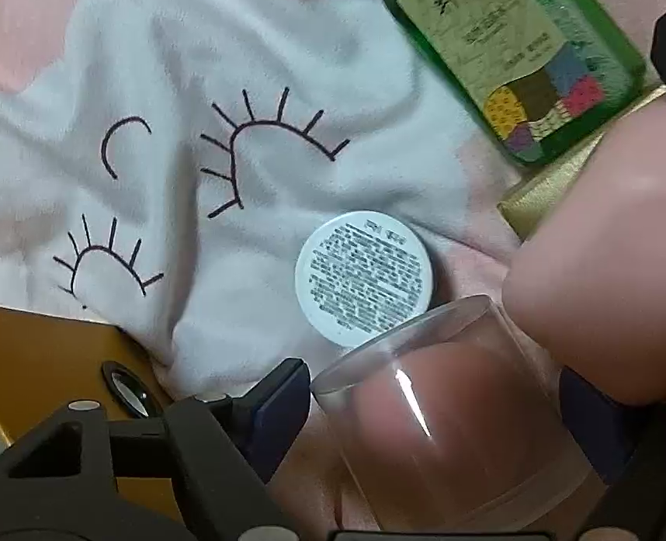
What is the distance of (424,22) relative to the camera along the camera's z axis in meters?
0.154

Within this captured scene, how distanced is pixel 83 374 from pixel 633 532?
0.477 ft

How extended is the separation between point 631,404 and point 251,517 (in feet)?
0.216

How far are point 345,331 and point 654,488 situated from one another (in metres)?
0.103

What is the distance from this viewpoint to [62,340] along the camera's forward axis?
15.7 cm

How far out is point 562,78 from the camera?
0.443 feet

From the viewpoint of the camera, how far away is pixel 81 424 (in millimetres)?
90

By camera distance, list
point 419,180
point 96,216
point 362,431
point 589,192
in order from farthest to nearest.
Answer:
point 96,216
point 419,180
point 362,431
point 589,192

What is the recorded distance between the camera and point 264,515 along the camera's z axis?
0.231 ft

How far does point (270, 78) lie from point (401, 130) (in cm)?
4.5

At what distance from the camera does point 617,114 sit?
0.129m

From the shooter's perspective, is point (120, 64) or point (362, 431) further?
point (120, 64)

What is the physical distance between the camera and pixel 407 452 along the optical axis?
14.0cm

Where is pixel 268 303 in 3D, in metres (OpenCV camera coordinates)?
(-0.022, 0.011, 0.192)

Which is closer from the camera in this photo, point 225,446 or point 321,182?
point 225,446

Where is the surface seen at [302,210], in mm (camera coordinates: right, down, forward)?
(-10, -19, 185)

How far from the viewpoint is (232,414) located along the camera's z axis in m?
0.111

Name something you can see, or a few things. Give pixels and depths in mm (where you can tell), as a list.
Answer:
- clear plastic cap (446,416)
- pink pump bottle (648,253): 79 mm
- small white jar (365,276): 159 mm
- green spray bottle (501,28): 141 mm
- open gold box (27,362): 130 mm
